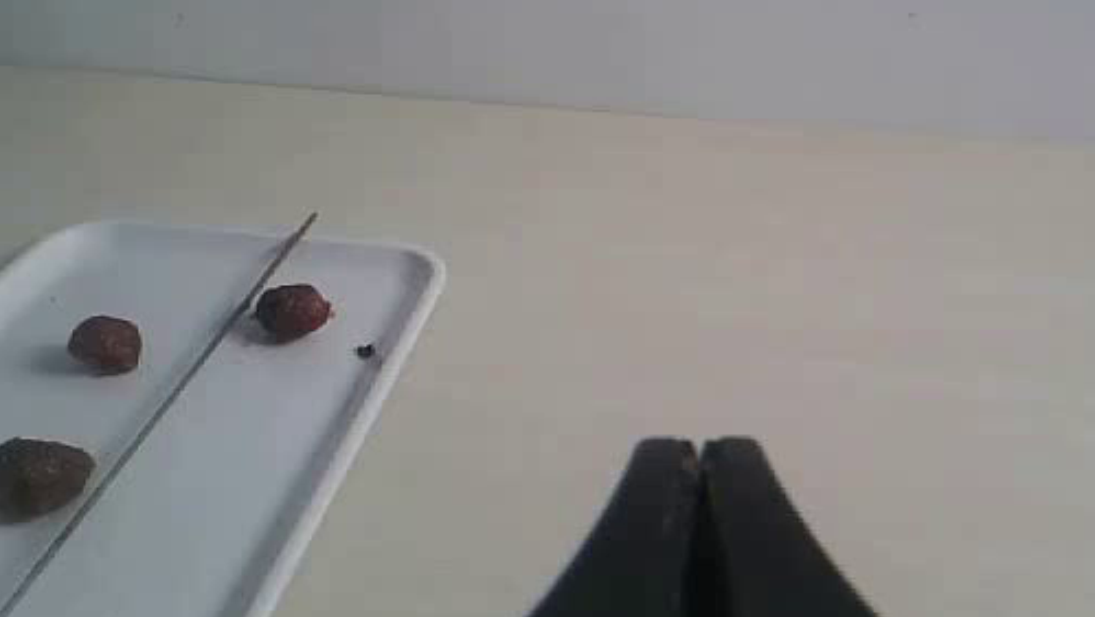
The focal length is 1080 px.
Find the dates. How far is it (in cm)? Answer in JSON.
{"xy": [38, 475], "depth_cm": 37.1}
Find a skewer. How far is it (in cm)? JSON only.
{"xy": [167, 405], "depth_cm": 43.1}
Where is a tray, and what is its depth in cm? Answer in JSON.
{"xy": [257, 479], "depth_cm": 39.8}
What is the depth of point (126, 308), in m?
0.483
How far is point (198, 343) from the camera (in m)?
0.465
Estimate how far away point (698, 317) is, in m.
0.505
